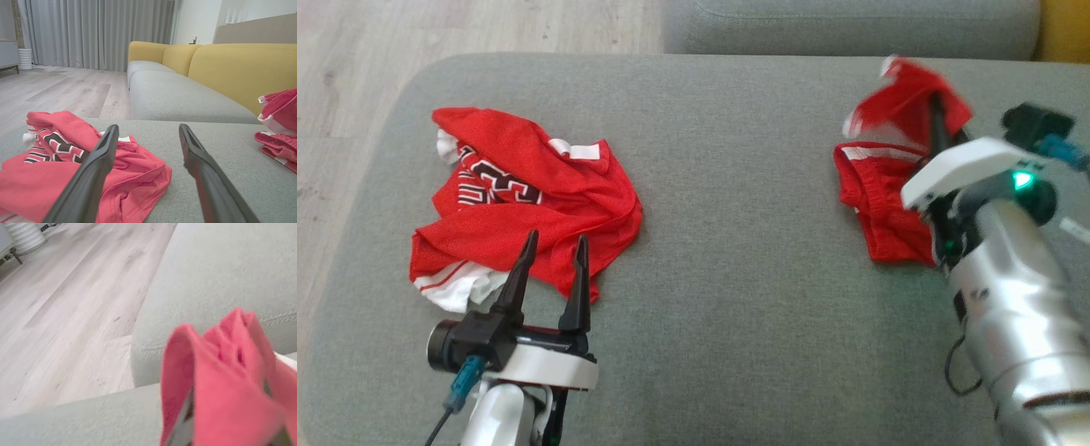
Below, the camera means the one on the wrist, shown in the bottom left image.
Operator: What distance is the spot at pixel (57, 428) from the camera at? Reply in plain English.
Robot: Close to 39.8 centimeters.
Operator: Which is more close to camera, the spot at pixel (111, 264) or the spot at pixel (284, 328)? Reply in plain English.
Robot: I'd say the spot at pixel (284, 328).
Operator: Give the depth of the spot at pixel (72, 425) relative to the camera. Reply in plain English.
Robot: It's roughly 38.9 centimeters from the lens.
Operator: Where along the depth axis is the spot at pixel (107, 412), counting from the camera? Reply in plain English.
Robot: Approximately 38.0 centimeters.
